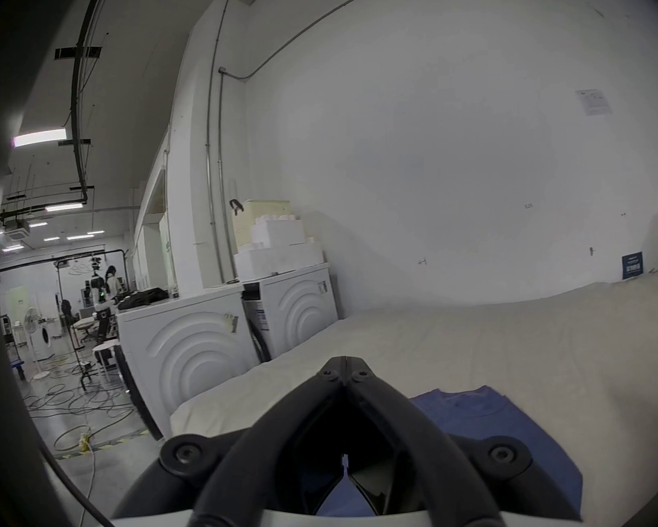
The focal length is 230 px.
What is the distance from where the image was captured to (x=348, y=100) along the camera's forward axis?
4.467 ft

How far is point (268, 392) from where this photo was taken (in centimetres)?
64.4

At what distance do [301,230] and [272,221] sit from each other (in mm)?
237

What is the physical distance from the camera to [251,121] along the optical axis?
6.804 ft

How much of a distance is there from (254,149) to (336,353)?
2.081 m

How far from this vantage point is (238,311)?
0.962 metres

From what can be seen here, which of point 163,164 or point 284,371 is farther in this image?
point 163,164

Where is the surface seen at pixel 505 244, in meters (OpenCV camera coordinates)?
(0.890, -0.094, 0.931)

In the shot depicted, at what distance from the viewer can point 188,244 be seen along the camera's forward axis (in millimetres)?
1757

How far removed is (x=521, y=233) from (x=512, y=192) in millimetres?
217

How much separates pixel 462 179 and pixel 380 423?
128.2 cm

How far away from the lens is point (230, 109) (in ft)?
6.395

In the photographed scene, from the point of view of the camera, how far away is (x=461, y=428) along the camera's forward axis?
328 millimetres

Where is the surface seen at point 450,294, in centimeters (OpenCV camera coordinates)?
(67.5, 17.9, 115.1)

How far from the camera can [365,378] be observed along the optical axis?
8.6 centimetres

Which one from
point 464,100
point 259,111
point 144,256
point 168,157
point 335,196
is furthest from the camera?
point 144,256

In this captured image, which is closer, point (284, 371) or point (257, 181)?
point (284, 371)

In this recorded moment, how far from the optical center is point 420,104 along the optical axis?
3.510 ft

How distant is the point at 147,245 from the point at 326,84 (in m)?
4.388

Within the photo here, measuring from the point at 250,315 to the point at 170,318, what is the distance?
458mm

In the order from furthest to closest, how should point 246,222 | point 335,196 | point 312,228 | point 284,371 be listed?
point 312,228 > point 335,196 > point 246,222 > point 284,371

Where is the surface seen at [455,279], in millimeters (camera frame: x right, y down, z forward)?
(687, 88, 1126)

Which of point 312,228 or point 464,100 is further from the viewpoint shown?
point 312,228
